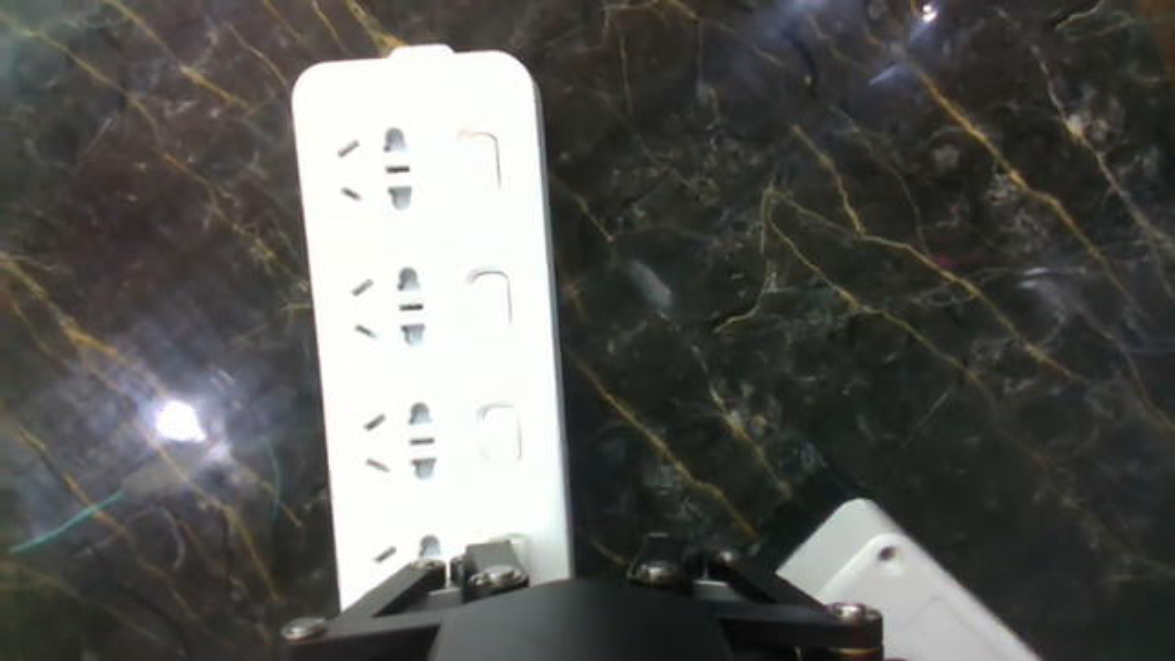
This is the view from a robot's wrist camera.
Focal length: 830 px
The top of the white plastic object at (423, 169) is 2.8 cm above the tabletop.
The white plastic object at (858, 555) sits 21.6 cm from the camera.
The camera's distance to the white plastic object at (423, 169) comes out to 24.6 cm.
